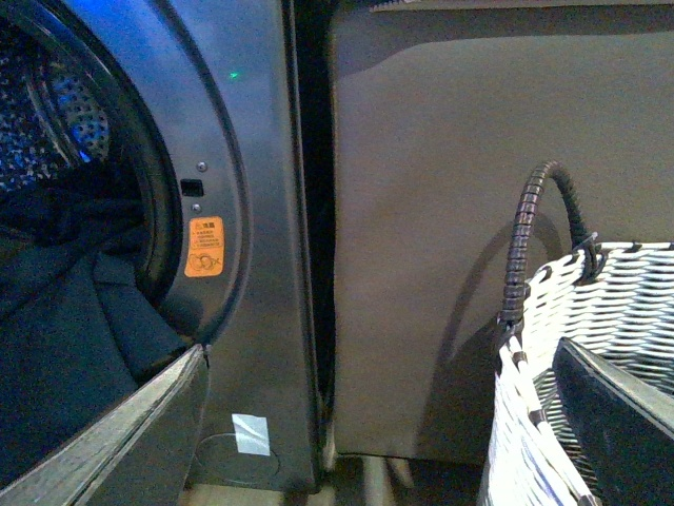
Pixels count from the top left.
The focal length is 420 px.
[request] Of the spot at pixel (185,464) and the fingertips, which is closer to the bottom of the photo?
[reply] The spot at pixel (185,464).
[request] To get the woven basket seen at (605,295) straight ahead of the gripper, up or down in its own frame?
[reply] Down.
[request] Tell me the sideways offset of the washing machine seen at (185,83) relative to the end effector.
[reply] 4.8 inches to the left.
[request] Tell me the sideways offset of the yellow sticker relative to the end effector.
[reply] 4.9 inches to the left.
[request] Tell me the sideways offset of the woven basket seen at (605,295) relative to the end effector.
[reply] 8.7 inches to the right.
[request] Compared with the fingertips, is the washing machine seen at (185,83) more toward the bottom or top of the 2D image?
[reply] Top.
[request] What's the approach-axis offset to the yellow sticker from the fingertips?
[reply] Approximately 10.2 inches.
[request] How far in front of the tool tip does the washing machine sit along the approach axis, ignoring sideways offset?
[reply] Approximately 10.1 inches.
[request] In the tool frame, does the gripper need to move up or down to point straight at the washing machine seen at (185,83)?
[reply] Up.
